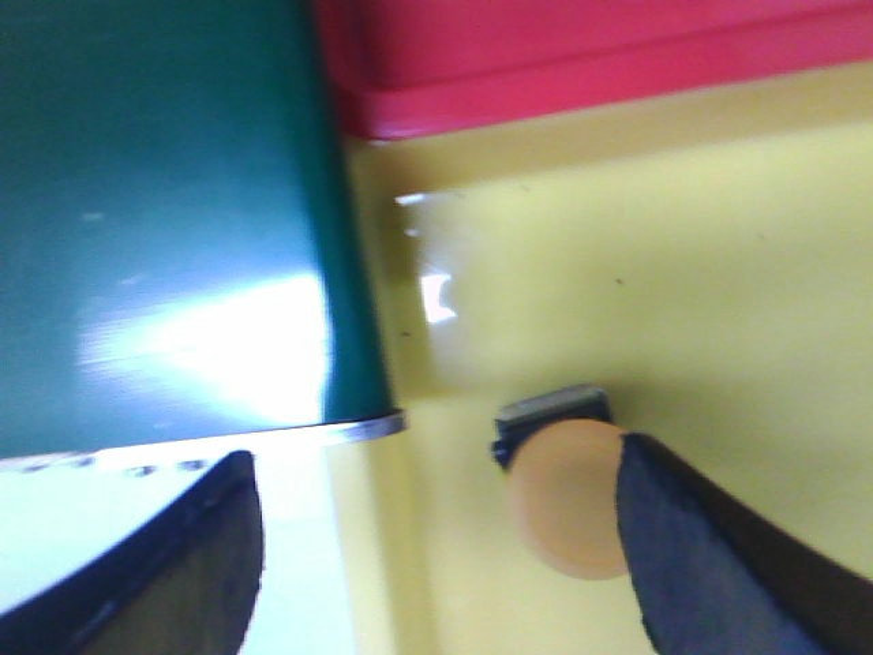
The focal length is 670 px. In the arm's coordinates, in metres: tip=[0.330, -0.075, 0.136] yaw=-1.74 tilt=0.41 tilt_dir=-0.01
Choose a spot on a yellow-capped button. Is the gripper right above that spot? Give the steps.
Yellow-capped button: at (573, 496)
Where the gripper would land: (471, 416)
Gap right in the picture ≈ 0.026 m
Gap up in the picture ≈ -0.010 m
Picture right, in the arm's axes = (cos(yaw), sin(yaw)) = (cos(-1.74), sin(-1.74)) = (-0.168, -0.986)
Picture up, in the arm's axes = (-sin(yaw), cos(yaw)) = (0.986, -0.168)
Move = gap right * picture right + gap up * picture up = 0.026 * (-0.168, -0.986) + (-0.010) * (0.986, -0.168) = (-0.014, -0.024) m
Target = tip + move = (0.330, -0.075) + (-0.014, -0.024) = (0.316, -0.099) m
Distance to move = sqrt((-0.014)^2 + (-0.024)^2) = 0.028 m
Lined up (within 0.02 m)? 0.028 >= 0.02, so no
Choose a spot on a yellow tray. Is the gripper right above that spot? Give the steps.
Yellow tray: at (682, 273)
Where the gripper would land: (471, 416)
Gap right in the picture ≈ 0.074 m
Gap up in the picture ≈ 0.048 m
Picture right, in the arm's axes = (cos(yaw), sin(yaw)) = (cos(-1.74), sin(-1.74)) = (-0.168, -0.986)
Picture up, in the arm's axes = (-sin(yaw), cos(yaw)) = (0.986, -0.168)
Move = gap right * picture right + gap up * picture up = 0.074 * (-0.168, -0.986) + 0.048 * (0.986, -0.168) = (0.035, -0.081) m
Target = tip + move = (0.330, -0.075) + (0.035, -0.081) = (0.365, -0.156) m
Distance to move = sqrt(0.035^2 + (-0.081)^2) = 0.088 m
Lined up (within 0.02 m)? 0.088 >= 0.02, so no
